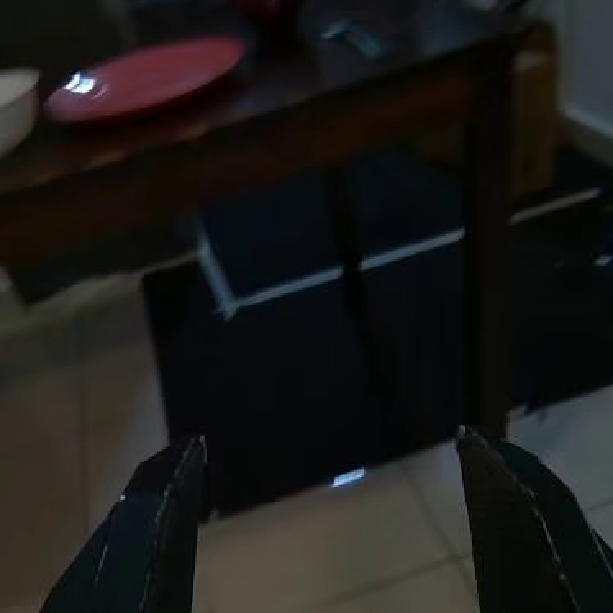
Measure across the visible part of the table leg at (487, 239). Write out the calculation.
Real size ≈ 4.9 cm
Edges: (464, 239), (508, 240)
Size in the image = sqrt((508 - 464)^2 + (240 - 239)^2) = 44 px
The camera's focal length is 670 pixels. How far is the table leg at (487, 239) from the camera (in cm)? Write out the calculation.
Depth = focal length * real size / size in the image = 670 * 4.9 / 44 = 74.6 cm
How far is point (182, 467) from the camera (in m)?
0.09
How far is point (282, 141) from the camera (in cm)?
58.8
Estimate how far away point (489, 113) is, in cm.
64.0
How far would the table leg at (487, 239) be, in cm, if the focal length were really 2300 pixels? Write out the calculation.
Depth = focal length * real size / size in the image = 2300 * 4.9 / 44 = 256.1 cm
